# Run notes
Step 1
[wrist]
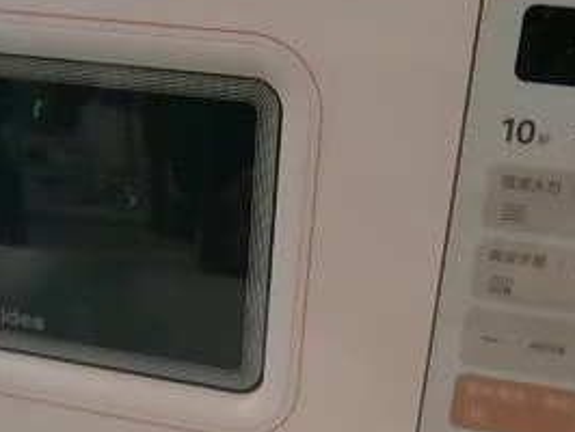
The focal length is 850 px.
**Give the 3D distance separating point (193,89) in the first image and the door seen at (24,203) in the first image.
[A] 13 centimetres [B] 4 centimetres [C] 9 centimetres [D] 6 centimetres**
[C] 9 centimetres

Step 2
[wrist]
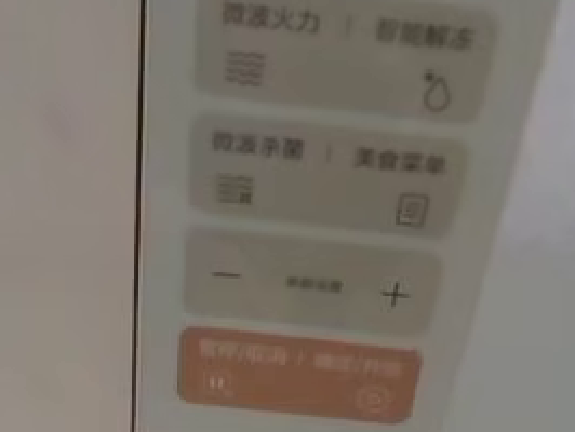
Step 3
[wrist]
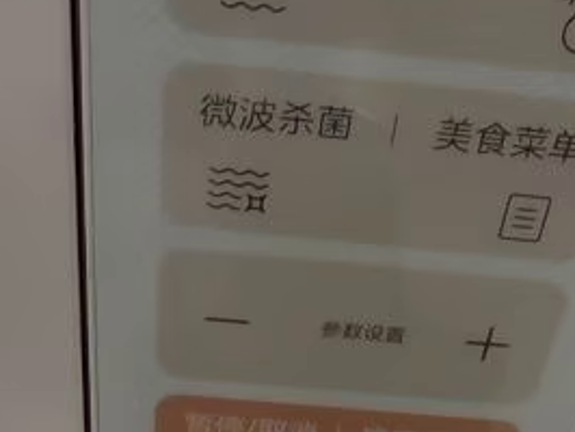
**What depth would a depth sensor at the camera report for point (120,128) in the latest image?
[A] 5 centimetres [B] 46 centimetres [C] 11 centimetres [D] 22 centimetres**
[C] 11 centimetres

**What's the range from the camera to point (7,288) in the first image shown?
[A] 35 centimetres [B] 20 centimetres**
[A] 35 centimetres

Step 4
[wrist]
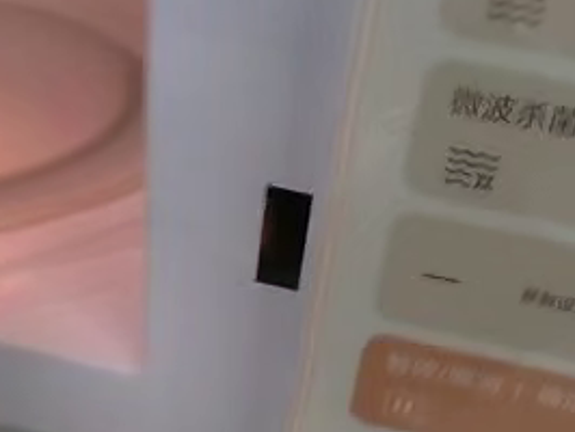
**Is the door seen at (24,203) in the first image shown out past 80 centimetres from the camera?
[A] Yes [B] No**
[B] No

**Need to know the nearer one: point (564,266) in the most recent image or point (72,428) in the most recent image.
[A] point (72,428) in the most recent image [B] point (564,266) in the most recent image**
[B] point (564,266) in the most recent image

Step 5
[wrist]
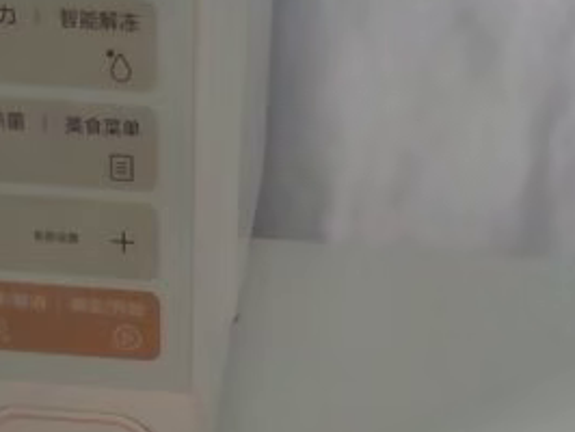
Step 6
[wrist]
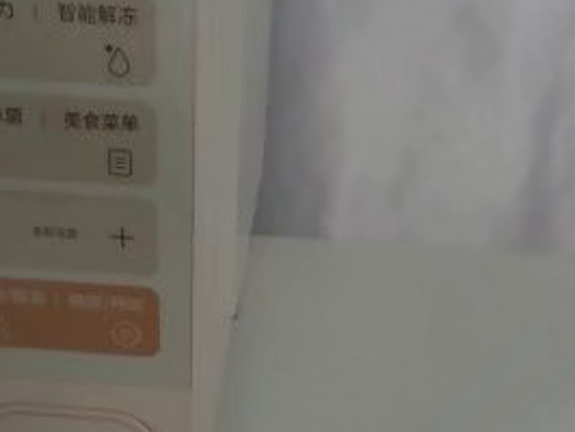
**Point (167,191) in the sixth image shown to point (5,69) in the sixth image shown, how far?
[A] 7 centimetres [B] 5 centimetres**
[B] 5 centimetres

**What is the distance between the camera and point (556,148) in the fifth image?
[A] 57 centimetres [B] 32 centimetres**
[A] 57 centimetres

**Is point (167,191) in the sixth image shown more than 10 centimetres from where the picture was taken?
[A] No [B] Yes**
[B] Yes

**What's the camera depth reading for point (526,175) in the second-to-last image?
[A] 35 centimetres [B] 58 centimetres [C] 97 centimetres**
[B] 58 centimetres

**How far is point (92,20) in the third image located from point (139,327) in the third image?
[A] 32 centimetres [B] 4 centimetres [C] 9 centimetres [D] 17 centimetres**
[B] 4 centimetres

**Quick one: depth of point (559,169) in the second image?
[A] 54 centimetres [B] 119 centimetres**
[A] 54 centimetres

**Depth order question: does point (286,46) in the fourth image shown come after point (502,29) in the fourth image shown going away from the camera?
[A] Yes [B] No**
[A] Yes

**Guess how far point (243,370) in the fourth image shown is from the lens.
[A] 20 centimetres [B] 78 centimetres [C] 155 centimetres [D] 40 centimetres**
[A] 20 centimetres

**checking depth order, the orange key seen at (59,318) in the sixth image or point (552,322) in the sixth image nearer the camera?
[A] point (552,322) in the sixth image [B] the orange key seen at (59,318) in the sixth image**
[B] the orange key seen at (59,318) in the sixth image

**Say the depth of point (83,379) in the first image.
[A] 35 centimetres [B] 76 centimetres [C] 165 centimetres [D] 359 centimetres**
[A] 35 centimetres

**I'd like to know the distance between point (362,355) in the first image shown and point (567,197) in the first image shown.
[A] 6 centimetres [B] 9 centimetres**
[B] 9 centimetres

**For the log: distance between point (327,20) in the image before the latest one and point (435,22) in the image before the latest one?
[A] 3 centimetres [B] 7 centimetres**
[B] 7 centimetres

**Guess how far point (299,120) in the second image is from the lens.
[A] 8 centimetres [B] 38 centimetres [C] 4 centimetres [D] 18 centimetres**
[D] 18 centimetres

